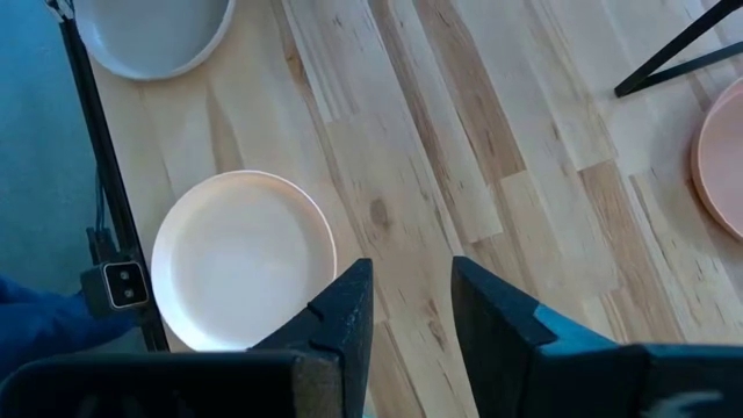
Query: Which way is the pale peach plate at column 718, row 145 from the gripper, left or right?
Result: right
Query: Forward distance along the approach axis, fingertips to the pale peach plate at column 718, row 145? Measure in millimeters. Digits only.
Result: 264
